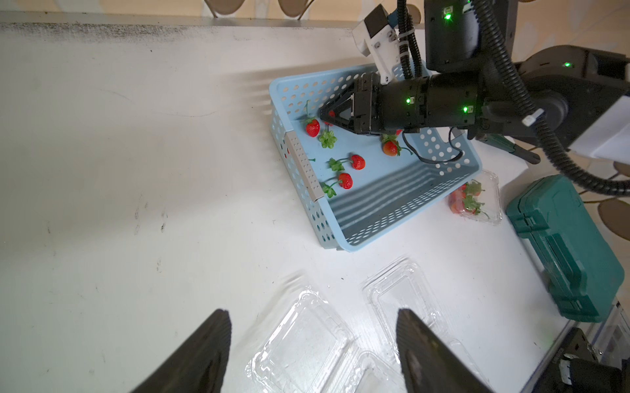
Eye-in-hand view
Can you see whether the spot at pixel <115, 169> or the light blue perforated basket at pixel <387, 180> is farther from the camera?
Depth comparison of the spot at pixel <115, 169> and the light blue perforated basket at pixel <387, 180>: the farther is the light blue perforated basket at pixel <387, 180>.
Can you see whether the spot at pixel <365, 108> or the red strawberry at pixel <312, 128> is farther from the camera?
Depth comparison of the spot at pixel <365, 108> and the red strawberry at pixel <312, 128>: the farther is the red strawberry at pixel <312, 128>.
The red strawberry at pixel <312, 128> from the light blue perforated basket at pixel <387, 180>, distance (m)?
Between the red strawberry at pixel <312, 128> and the light blue perforated basket at pixel <387, 180>, the distance is 0.155 m.
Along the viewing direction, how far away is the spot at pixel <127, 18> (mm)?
Looking through the camera, the spot at pixel <127, 18> is about 314 mm away.
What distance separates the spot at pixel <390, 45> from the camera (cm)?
The spot at pixel <390, 45> sits 29.3 cm from the camera.
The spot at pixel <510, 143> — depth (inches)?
The spot at pixel <510, 143> appears at a camera distance of 20.8 in.
